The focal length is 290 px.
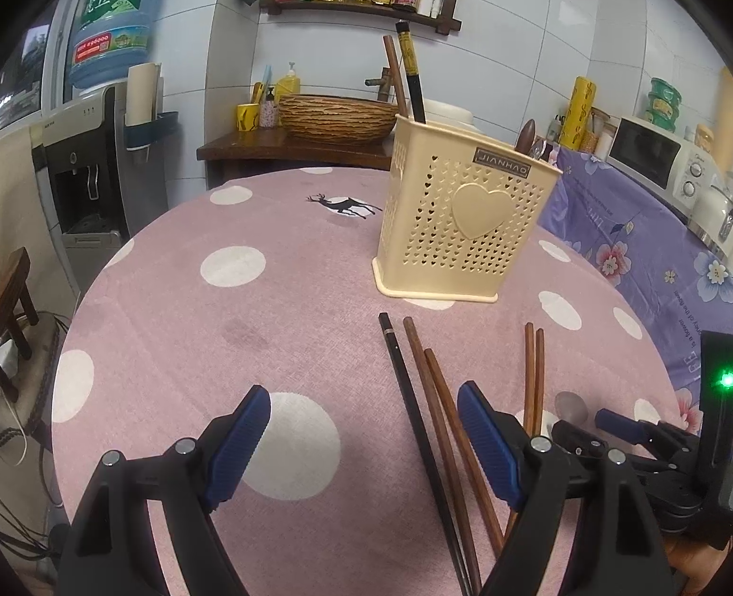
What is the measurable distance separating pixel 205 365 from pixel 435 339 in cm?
18.1

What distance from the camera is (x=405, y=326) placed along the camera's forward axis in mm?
239

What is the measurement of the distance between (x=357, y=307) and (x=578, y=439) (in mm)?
206

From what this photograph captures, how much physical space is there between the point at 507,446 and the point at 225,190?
1.599 feet

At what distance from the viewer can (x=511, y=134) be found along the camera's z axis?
3.467 ft

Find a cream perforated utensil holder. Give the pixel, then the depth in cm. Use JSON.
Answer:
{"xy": [459, 227], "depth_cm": 22.7}

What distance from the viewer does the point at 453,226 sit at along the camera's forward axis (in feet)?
0.743

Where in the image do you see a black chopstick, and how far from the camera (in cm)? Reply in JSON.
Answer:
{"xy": [410, 417], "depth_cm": 17.6}

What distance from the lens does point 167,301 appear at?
217 mm

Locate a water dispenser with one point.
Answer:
[79, 171]

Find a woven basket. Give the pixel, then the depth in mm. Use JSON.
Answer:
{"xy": [335, 115], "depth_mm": 669}

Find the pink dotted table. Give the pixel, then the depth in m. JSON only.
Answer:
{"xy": [221, 333], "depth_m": 0.205}

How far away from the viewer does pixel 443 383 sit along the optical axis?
0.197 meters

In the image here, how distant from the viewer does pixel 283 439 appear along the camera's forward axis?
0.502 ft

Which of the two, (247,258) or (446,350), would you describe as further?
(247,258)

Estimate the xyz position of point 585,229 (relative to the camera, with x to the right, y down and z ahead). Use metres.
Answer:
(0.747, -0.242, 0.771)

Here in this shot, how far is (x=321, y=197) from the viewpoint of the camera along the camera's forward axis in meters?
0.428

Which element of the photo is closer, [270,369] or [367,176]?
[270,369]

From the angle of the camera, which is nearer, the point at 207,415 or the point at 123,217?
the point at 207,415

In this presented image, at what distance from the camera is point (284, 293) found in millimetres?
250

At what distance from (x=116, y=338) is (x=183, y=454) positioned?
0.196 meters

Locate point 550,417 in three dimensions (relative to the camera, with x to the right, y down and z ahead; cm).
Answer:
(15.0, 9.5, 18.7)

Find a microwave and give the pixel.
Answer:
(658, 150)
